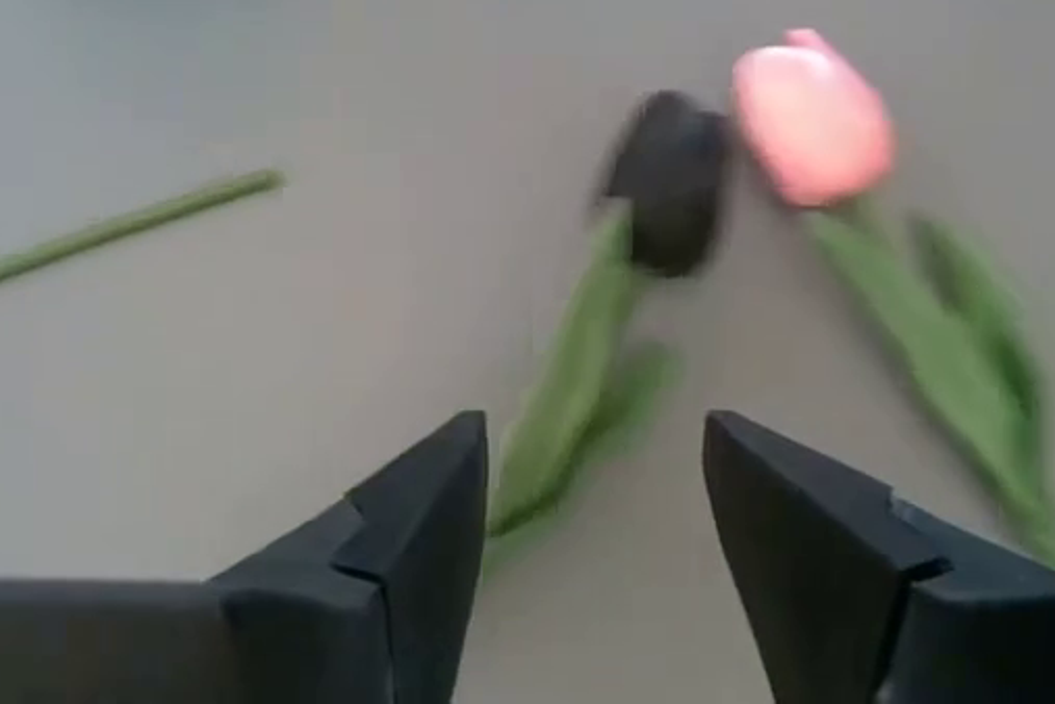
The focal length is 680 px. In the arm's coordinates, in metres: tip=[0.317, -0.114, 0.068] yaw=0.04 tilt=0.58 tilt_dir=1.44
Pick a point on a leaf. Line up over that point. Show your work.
Leaf: pixel (554, 421)
Where the gripper would land: (551, 466)
Gap right in the picture ~ 0.000 m
Gap up in the picture ~ 0.011 m
Picture right, in the arm's axes = (cos(yaw), sin(yaw)) = (cos(0.04), sin(0.04)) = (0.999, 0.040)
Picture up, in the arm's axes = (-sin(yaw), cos(yaw)) = (-0.040, 0.999)
Move = gap right * picture right + gap up * picture up = 0.000 * (0.999, 0.040) + 0.011 * (-0.040, 0.999) = (0.000, 0.011) m
Goal = tip + move = (0.317, -0.114) + (0.000, 0.011) = (0.317, -0.103) m
Length of the move = sqrt(0.000**2 + 0.011**2) = 0.011 m
Lined up to begin with (within 0.02 m)? 0.011 < 0.02, so yes
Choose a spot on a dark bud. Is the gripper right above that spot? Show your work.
Dark bud: pixel (664, 173)
Where the gripper would land: (551, 466)
Gap right in the picture ~ 0.027 m
Gap up in the picture ~ 0.073 m
Picture right, in the arm's axes = (cos(yaw), sin(yaw)) = (cos(0.04), sin(0.04)) = (0.999, 0.040)
Picture up, in the arm's axes = (-sin(yaw), cos(yaw)) = (-0.040, 0.999)
Move = gap right * picture right + gap up * picture up = 0.027 * (0.999, 0.040) + 0.073 * (-0.040, 0.999) = (0.024, 0.074) m
Goal = tip + move = (0.317, -0.114) + (0.024, 0.074) = (0.341, -0.040) m
Length of the move = sqrt(0.024**2 + 0.074**2) = 0.078 m
Lined up (within 0.02 m)? 0.078 >= 0.02, so no
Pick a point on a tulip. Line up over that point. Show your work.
Tulip: pixel (812, 117)
Where the gripper would land: (551, 466)
Gap right in the picture ~ 0.069 m
Gap up in the picture ~ 0.091 m
Picture right, in the arm's axes = (cos(yaw), sin(yaw)) = (cos(0.04), sin(0.04)) = (0.999, 0.040)
Picture up, in the arm's axes = (-sin(yaw), cos(yaw)) = (-0.040, 0.999)
Move = gap right * picture right + gap up * picture up = 0.069 * (0.999, 0.040) + 0.091 * (-0.040, 0.999) = (0.065, 0.094) m
Goal = tip + move = (0.317, -0.114) + (0.065, 0.094) = (0.382, -0.020) m
Length of the move = sqrt(0.065**2 + 0.094**2) = 0.114 m
Lined up to begin with (within 0.02 m)? 0.114 >= 0.02, so no
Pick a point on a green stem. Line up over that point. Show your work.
Green stem: pixel (3, 267)
Where the gripper would land: (551, 466)
Gap right in the picture ~ -0.147 m
Gap up in the picture ~ 0.052 m
Picture right, in the arm's axes = (cos(yaw), sin(yaw)) = (cos(0.04), sin(0.04)) = (0.999, 0.040)
Picture up, in the arm's axes = (-sin(yaw), cos(yaw)) = (-0.040, 0.999)
Move = gap right * picture right + gap up * picture up = -0.147 * (0.999, 0.040) + 0.052 * (-0.040, 0.999) = (-0.149, 0.046) m
Goal = tip + move = (0.317, -0.114) + (-0.149, 0.046) = (0.168, -0.068) m
Length of the move = sqrt((-0.149)**2 + 0.046**2) = 0.156 m
Lined up to begin with (within 0.02 m)? 0.156 >= 0.02, so no
